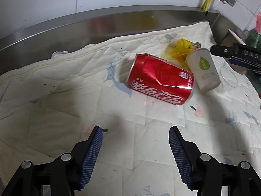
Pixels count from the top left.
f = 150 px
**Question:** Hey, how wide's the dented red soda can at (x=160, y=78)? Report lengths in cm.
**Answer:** 6.6 centimetres

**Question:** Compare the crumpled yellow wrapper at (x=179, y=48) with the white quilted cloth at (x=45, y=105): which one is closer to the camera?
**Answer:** the white quilted cloth

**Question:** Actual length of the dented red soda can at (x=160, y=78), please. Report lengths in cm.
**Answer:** 10.5 centimetres

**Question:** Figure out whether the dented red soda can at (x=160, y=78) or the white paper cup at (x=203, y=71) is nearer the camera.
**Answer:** the dented red soda can

